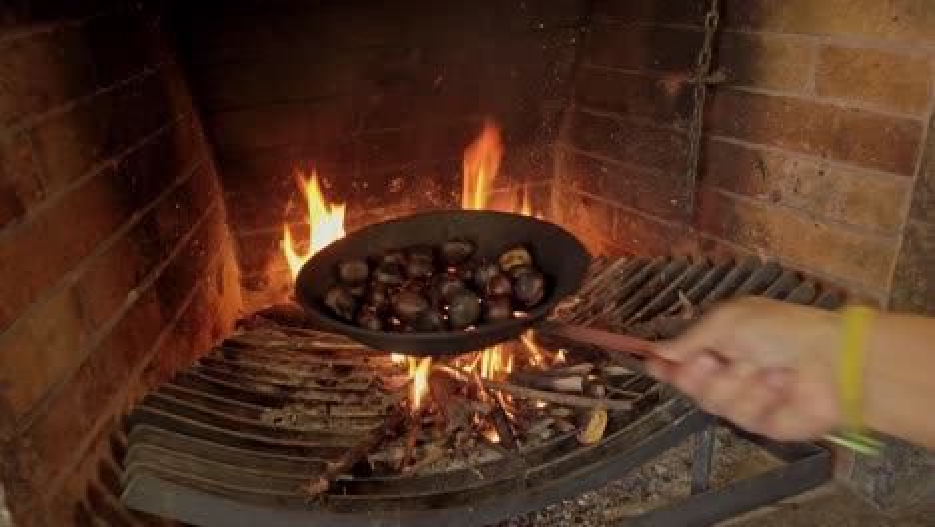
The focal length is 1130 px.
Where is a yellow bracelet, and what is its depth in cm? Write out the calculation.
Position in the image: (854, 364)
Edges: (852, 432), (856, 308)
Size in the image = √((856 - 852)² + (432 - 308)²) = 124 px
True size ≈ 7.2 cm
Depth = focal length × true size / size in the image = 1130 × 7.2 / 124 = 65.6 cm
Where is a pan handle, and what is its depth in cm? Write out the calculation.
Position in the image: (598, 338)
Edges: (538, 326), (656, 356)
Size in the image = √((656 - 538)² + (356 - 326)²) = 122 px
True size ≈ 8.5 cm
Depth = focal length × true size / size in the image = 1130 × 8.5 / 122 = 78.7 cm
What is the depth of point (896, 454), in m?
0.96
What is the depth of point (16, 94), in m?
0.73
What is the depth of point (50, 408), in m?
0.74
